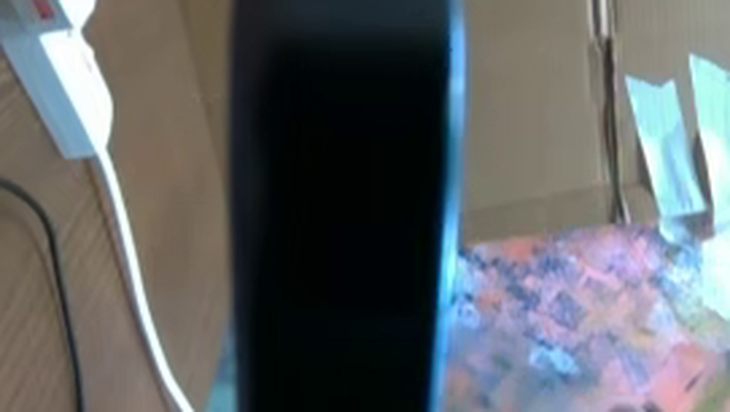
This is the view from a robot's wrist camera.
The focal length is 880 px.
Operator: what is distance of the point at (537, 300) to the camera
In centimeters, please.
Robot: 108.3
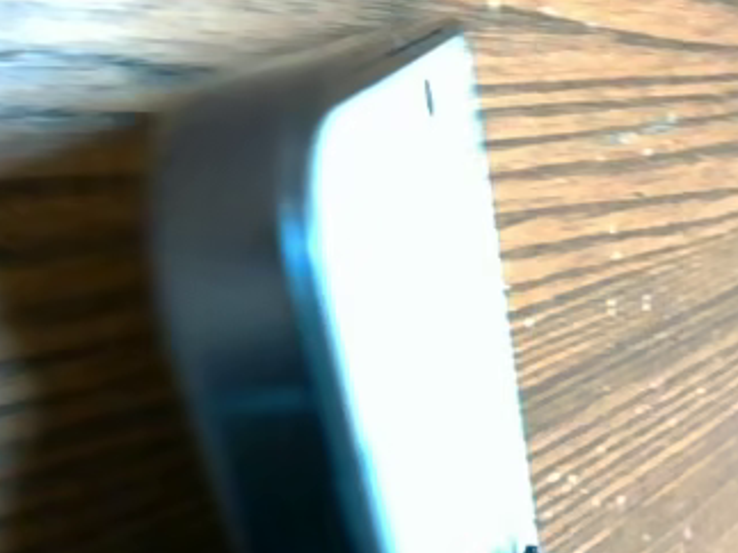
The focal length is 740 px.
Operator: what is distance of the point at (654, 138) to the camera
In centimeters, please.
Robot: 14.0
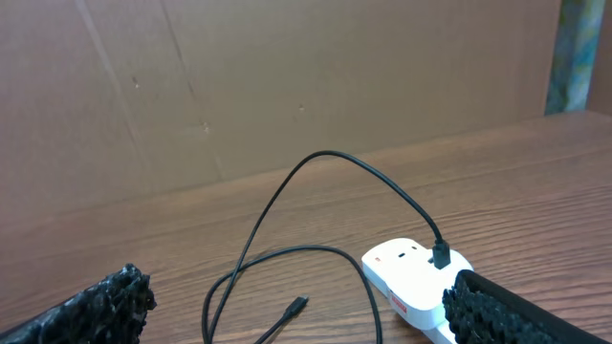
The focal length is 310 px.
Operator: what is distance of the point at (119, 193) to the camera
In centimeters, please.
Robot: 66.0
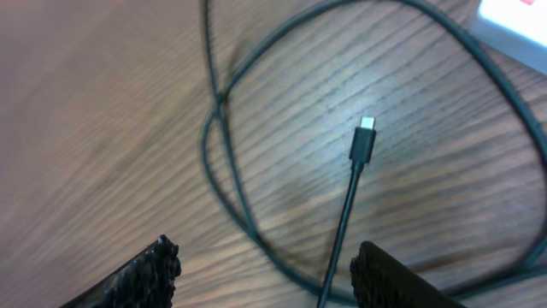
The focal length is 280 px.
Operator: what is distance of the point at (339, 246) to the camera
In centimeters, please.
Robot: 16.9
